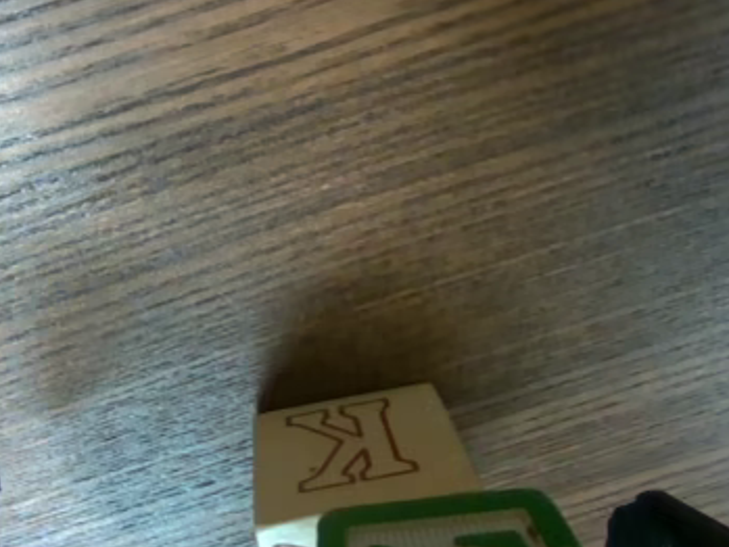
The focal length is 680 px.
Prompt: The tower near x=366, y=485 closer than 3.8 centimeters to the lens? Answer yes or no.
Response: No.

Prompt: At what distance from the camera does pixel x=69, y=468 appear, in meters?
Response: 0.113 meters.

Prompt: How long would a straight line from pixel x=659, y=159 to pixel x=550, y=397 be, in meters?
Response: 0.043 meters.

